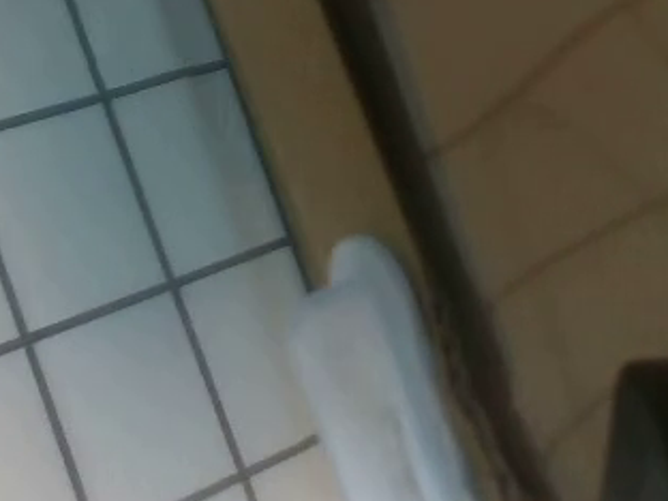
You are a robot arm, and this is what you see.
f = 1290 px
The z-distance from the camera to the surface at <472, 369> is 0.29 m.
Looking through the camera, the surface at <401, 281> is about 0.30 m away.
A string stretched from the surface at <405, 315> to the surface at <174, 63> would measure 0.09 m.
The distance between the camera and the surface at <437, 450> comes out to 0.30 m.
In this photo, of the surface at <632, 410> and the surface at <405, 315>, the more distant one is the surface at <405, 315>.
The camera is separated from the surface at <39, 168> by 0.30 m.
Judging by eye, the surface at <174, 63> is 0.33 m from the camera.
